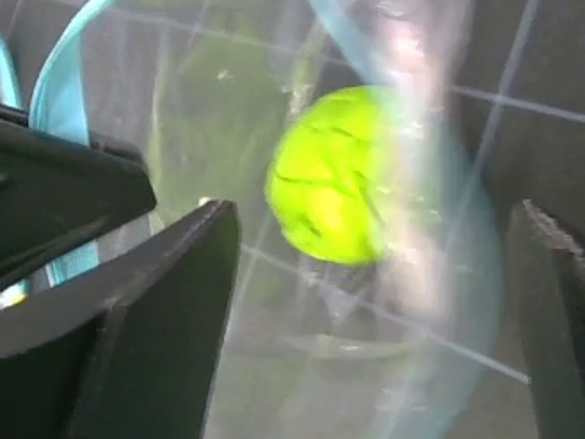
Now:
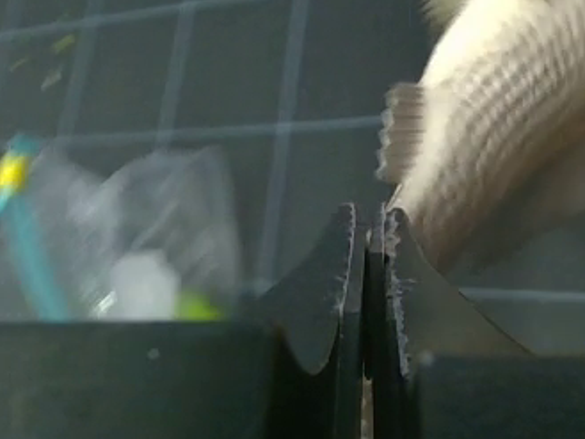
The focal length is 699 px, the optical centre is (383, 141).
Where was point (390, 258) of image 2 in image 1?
on the gripper
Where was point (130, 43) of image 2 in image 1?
out of view
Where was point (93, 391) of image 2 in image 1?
on the gripper
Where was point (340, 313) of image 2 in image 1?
on the gripper
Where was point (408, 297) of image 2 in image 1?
on the gripper
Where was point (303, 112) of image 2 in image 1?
out of view
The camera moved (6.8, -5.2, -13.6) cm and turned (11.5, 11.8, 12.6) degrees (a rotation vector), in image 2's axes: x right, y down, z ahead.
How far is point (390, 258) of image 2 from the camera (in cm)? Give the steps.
Match in image 1: it moves with the camera, so can't triangulate
Estimated depth ≈ 10.9 cm
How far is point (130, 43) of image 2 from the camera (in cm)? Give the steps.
Match in image 1: out of view, so can't triangulate
Estimated depth ≈ 56.3 cm
